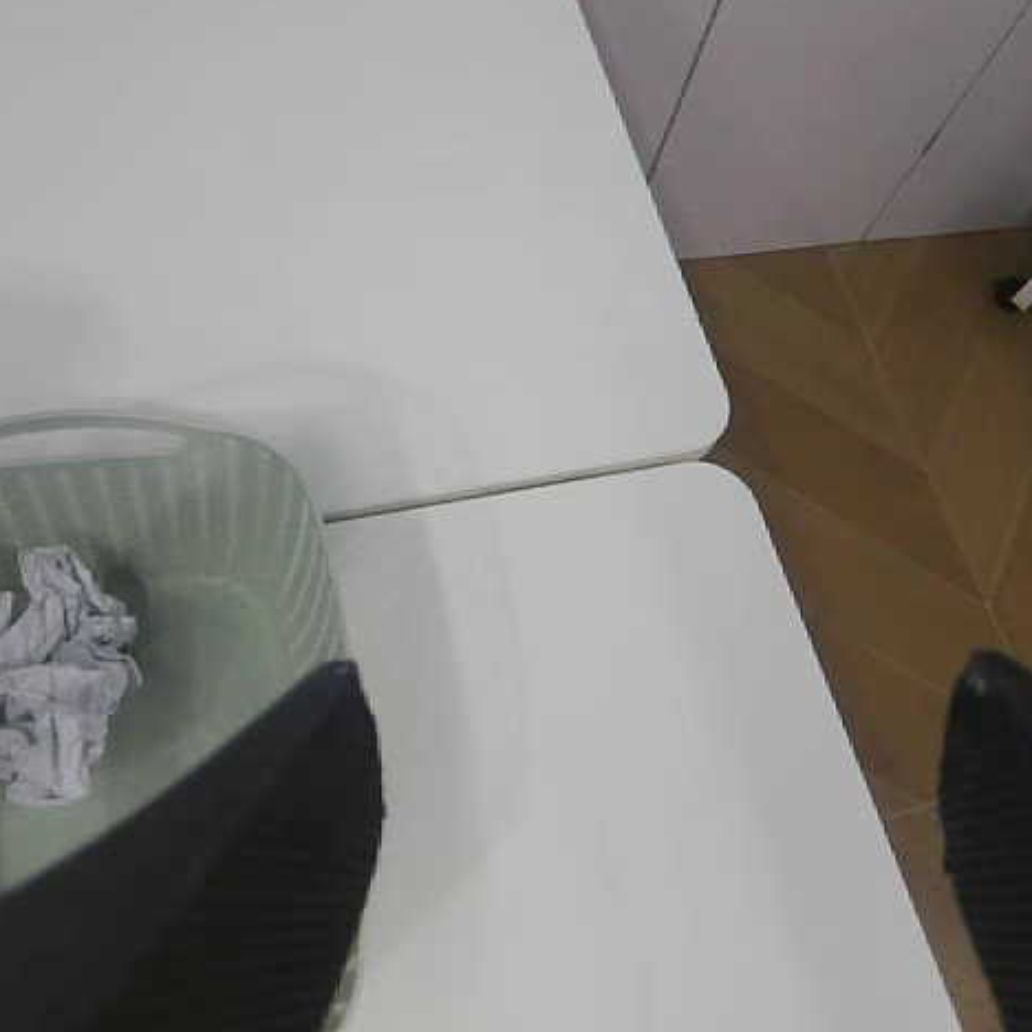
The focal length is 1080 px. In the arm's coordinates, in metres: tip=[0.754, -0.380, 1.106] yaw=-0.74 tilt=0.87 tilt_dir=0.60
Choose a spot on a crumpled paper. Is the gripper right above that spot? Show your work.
Crumpled paper: at (45, 669)
Where the gripper would land: (416, 866)
Error right in the image ≈ -0.128 m
Error up in the image ≈ 0.058 m
Image right, in the arm's axes = (cos(yaw), sin(yaw)) = (cos(-0.74), sin(-0.74)) = (0.738, -0.674)
Image up, in the arm's axes = (-sin(yaw), cos(yaw)) = (0.674, 0.738)
Move = error right · image right + error up · image up = -0.128 · (0.738, -0.674) + 0.058 · (0.674, 0.738) = (-0.055, 0.129) m
New position = tip + move = (0.754, -0.380) + (-0.055, 0.129) = (0.699, -0.251) m
Length of the move = √((-0.055)² + 0.129²) = 0.140 m
Lined up (within 0.02 m)? 0.140 ≥ 0.02, so no
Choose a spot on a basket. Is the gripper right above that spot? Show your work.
Basket: at (91, 439)
Where the gripper would land: (416, 866)
Error right in the image ≈ -0.122 m
Error up in the image ≈ 0.129 m
Image right, in the arm's axes = (cos(yaw), sin(yaw)) = (cos(-0.74), sin(-0.74)) = (0.738, -0.674)
Image up, in the arm's axes = (-sin(yaw), cos(yaw)) = (0.674, 0.738)
Move = error right · image right + error up · image up = -0.122 · (0.738, -0.674) + 0.129 · (0.674, 0.738) = (-0.003, 0.177) m
New position = tip + move = (0.754, -0.380) + (-0.003, 0.177) = (0.751, -0.203) m
Length of the move = √((-0.003)² + 0.177²) = 0.177 m
Lined up (within 0.02 m)? 0.177 ≥ 0.02, so no
